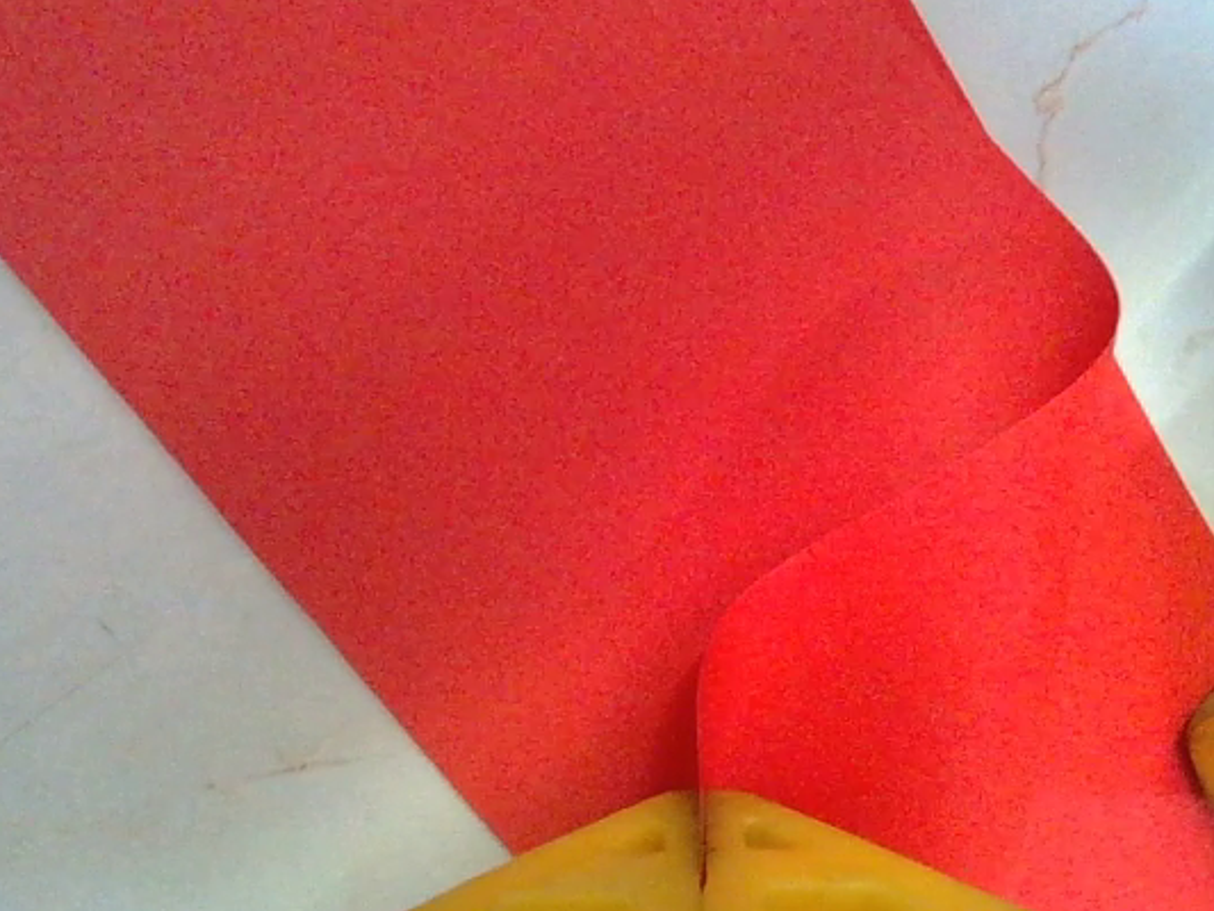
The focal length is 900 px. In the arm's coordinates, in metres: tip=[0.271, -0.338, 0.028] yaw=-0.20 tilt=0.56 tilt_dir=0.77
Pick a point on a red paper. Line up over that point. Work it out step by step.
Red paper: pixel (531, 292)
Where the gripper would land: (674, 808)
Offset right in the image ≈ -0.016 m
Offset up in the image ≈ 0.058 m
Image right, in the arm's axes = (cos(yaw), sin(yaw)) = (cos(-0.20), sin(-0.20)) = (0.980, -0.199)
Image up, in the arm's axes = (-sin(yaw), cos(yaw)) = (0.199, 0.980)
Move = offset right × image right + offset up × image up = -0.016 × (0.980, -0.199) + 0.058 × (0.199, 0.980) = (-0.004, 0.060) m
Goal = tip + move = (0.271, -0.338) + (-0.004, 0.060) = (0.267, -0.278) m
Distance to move = √((-0.004)² + 0.060²) = 0.060 m
Lined up before moving (within 0.02 m)? 0.060 ≥ 0.02, so no
